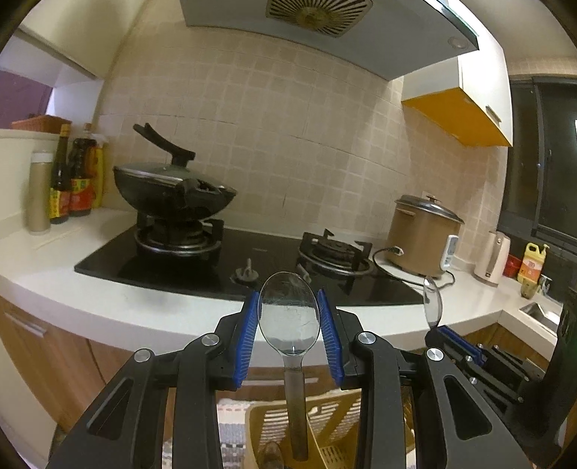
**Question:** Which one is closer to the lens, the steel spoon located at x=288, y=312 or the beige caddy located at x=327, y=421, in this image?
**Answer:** steel spoon

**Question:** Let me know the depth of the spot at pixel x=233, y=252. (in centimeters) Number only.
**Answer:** 52

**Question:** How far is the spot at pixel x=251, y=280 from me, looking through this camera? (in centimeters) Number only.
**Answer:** 38

